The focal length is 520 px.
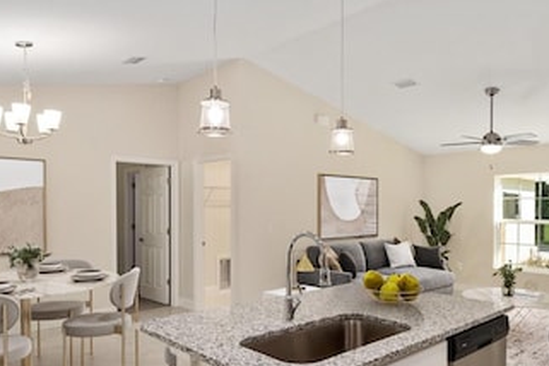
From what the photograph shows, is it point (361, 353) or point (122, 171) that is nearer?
point (361, 353)

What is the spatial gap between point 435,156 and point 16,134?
5858 mm

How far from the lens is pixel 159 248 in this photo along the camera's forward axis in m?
7.02

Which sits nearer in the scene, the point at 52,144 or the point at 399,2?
the point at 399,2

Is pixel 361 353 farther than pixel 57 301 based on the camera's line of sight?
No

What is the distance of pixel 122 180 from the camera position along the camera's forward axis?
25.7 ft

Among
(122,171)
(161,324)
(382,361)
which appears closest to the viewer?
(382,361)

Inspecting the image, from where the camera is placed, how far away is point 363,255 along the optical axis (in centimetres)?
671

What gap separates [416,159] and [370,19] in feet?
13.2

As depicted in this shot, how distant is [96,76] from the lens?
17.7 ft

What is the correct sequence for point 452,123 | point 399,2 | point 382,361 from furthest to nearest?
point 452,123 → point 399,2 → point 382,361

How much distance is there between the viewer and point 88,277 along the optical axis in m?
3.92

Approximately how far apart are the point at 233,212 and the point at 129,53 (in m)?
2.09

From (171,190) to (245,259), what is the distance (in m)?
1.55

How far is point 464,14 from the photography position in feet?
14.0

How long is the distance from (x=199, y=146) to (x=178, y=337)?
183 inches

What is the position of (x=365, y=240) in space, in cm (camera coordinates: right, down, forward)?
(131, 82, 724)

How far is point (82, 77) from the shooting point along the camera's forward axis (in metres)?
5.41

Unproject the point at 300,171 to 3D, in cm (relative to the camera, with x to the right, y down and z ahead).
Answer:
(34, -13, 652)

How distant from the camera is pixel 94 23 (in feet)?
11.8

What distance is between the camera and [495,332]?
2353 millimetres

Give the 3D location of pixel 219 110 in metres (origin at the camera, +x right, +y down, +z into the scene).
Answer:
(-0.28, -0.39, 2.84)

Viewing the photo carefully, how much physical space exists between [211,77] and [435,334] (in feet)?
15.7
